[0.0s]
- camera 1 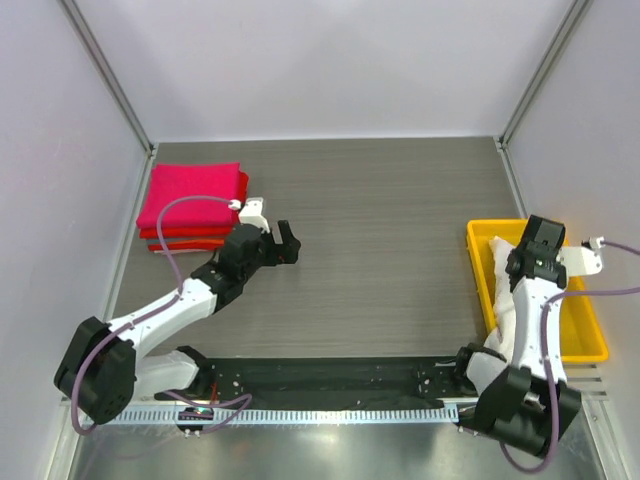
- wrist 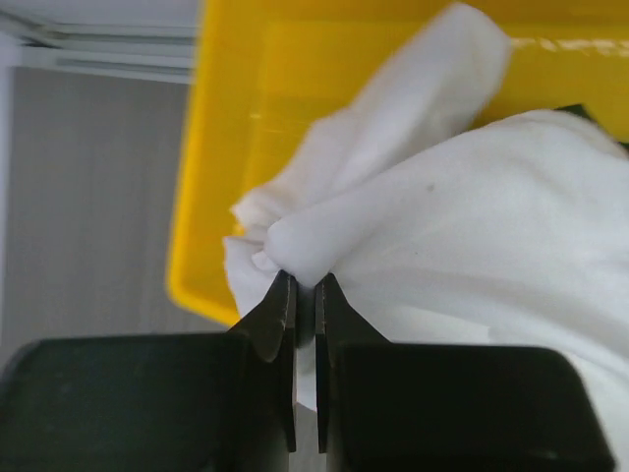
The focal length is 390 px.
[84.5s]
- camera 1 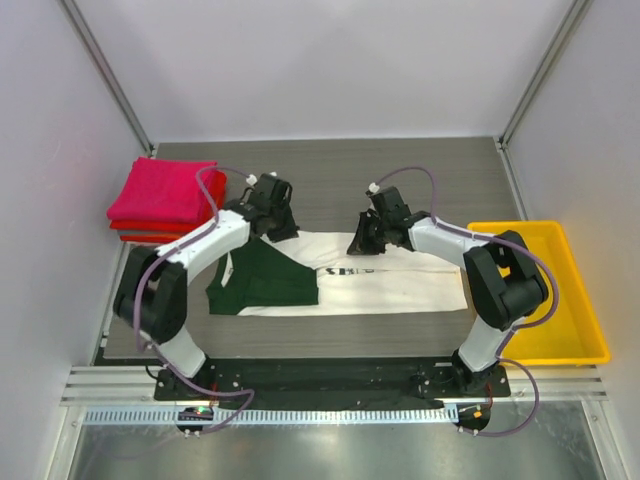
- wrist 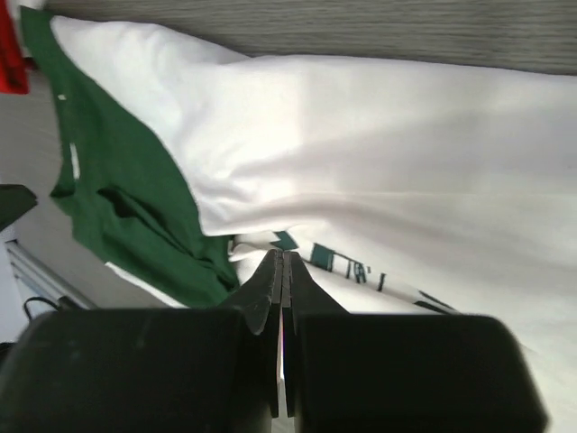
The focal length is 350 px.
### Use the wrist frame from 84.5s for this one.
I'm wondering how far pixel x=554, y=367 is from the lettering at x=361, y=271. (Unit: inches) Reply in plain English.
That's roughly 4.0in.

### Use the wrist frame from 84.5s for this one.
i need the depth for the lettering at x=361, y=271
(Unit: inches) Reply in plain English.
Looks like 8.1in.

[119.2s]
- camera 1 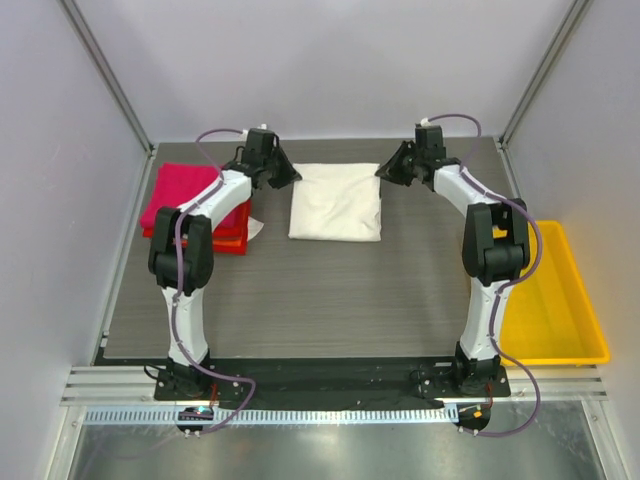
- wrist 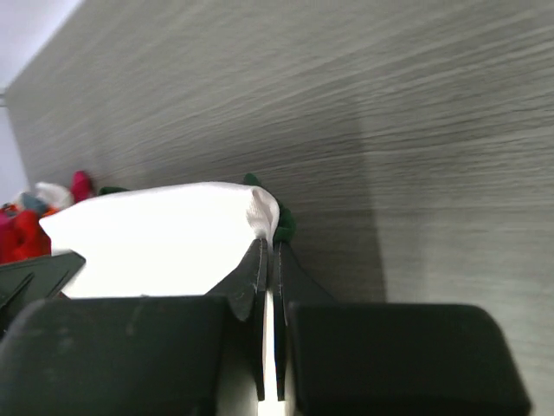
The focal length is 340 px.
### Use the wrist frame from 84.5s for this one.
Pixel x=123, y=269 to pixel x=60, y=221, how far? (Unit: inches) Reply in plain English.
Approximately 7.0in.

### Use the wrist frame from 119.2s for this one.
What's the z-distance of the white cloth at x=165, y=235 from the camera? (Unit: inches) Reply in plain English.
The camera is 9.0in from the white cloth at x=165, y=235.

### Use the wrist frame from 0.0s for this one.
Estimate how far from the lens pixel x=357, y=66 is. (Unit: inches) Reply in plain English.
10.6in, roughly.

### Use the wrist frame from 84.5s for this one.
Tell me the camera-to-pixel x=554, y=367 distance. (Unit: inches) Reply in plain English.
It's about 6.4in away.

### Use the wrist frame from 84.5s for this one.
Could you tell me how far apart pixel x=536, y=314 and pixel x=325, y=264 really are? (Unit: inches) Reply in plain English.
roughly 4.3in

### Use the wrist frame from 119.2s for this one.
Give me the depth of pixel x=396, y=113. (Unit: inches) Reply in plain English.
I'd estimate 6.9in.

